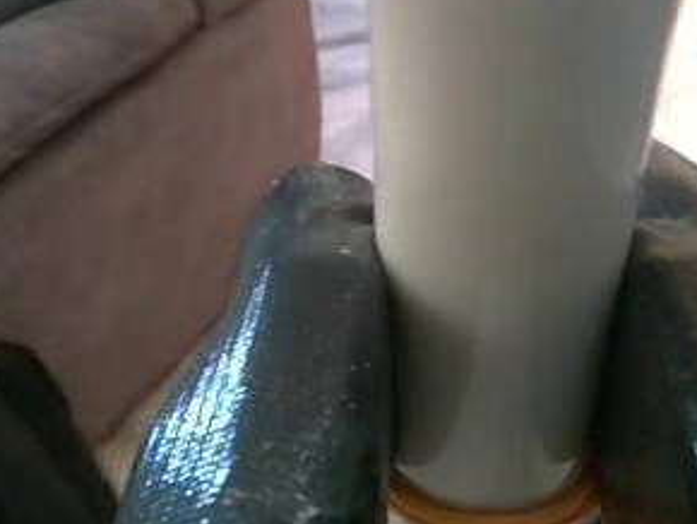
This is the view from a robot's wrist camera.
Operator: What depth does the camera see the spot at (x=618, y=56) at?
A: 9.6 centimeters B: 14.4 centimeters C: 21.6 centimeters D: 6.4 centimeters
Robot: D
Operator: What depth does the camera see the spot at (x=426, y=433) at?
A: 32.5 centimeters B: 4.3 centimeters C: 8.5 centimeters D: 16.6 centimeters
Robot: C
Operator: What depth does the camera see the spot at (x=604, y=97) at?
A: 6.6 centimeters B: 9.9 centimeters
Robot: A
Operator: What depth does the camera see the spot at (x=630, y=70) at?
A: 6.6 centimeters B: 12.5 centimeters
Robot: A
